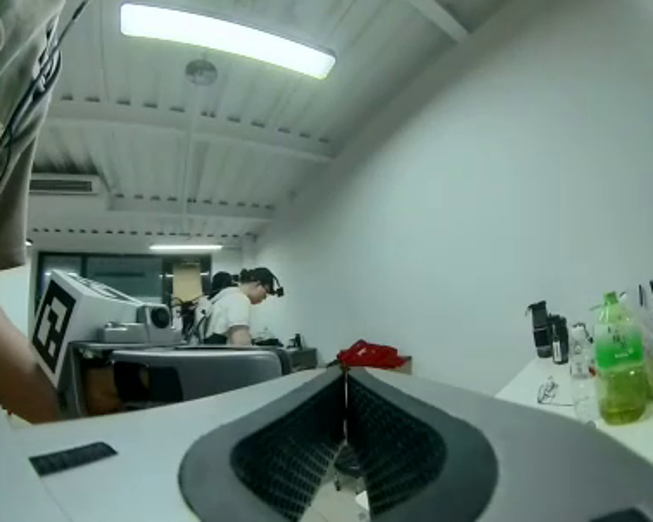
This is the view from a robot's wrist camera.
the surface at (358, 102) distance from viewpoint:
2.13 m.
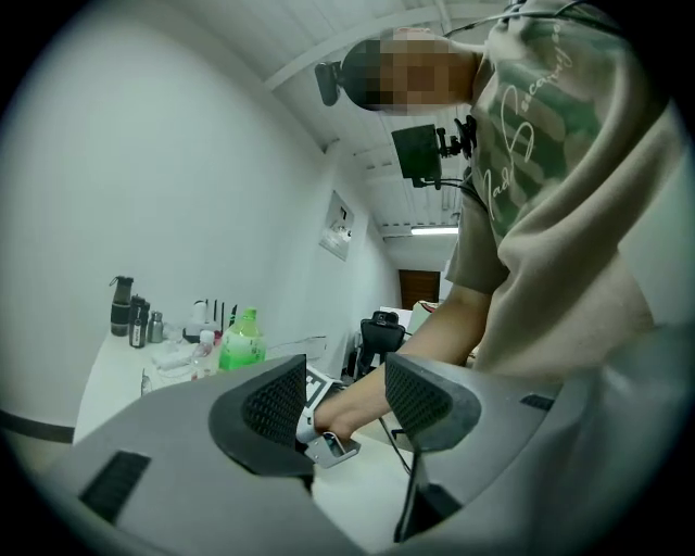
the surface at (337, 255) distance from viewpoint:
1.82 m.
